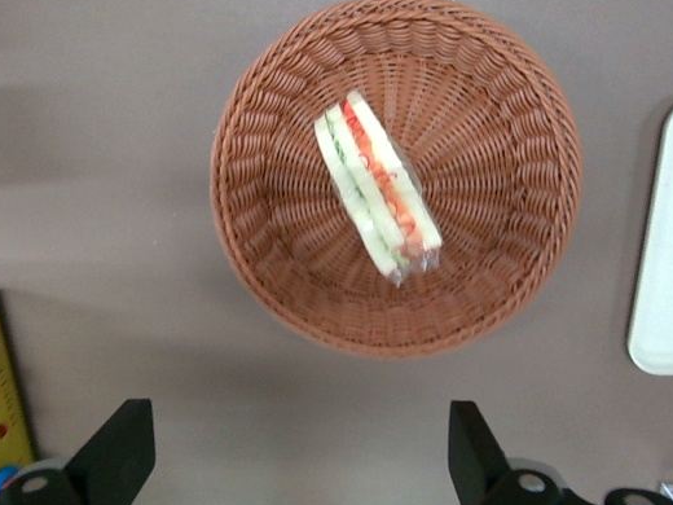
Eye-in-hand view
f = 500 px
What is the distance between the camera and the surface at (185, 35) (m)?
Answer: approximately 0.423 m
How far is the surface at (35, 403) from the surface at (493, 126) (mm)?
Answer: approximately 560 mm
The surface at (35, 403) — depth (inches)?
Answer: approximately 22.1 in
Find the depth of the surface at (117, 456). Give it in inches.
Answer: approximately 4.9 in
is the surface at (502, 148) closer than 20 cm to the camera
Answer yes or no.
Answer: no
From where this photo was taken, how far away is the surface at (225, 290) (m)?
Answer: approximately 0.500 m
